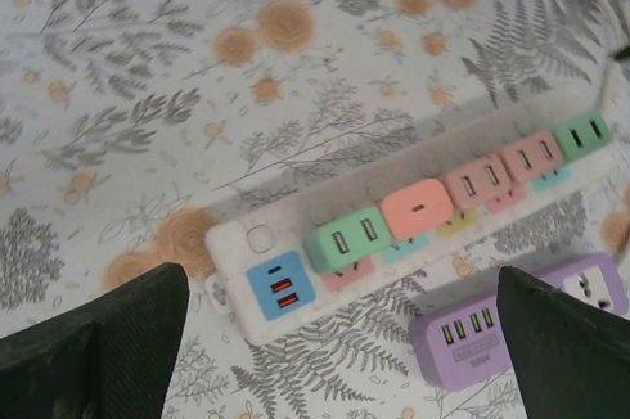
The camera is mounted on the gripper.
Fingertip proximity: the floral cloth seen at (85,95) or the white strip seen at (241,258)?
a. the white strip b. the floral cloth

a. the white strip

